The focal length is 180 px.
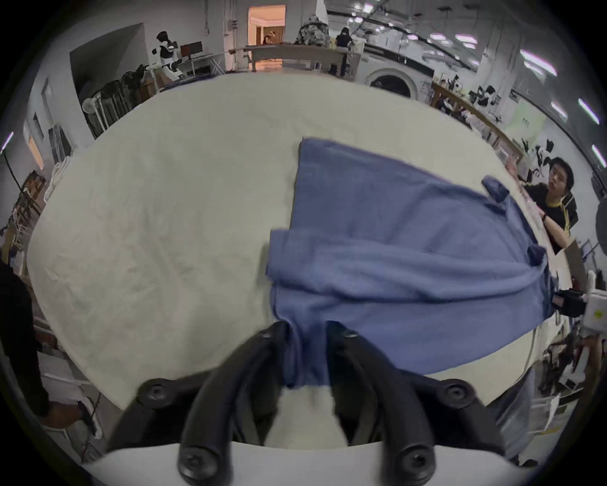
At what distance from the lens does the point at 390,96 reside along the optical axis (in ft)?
1.862

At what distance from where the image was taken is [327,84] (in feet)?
1.619
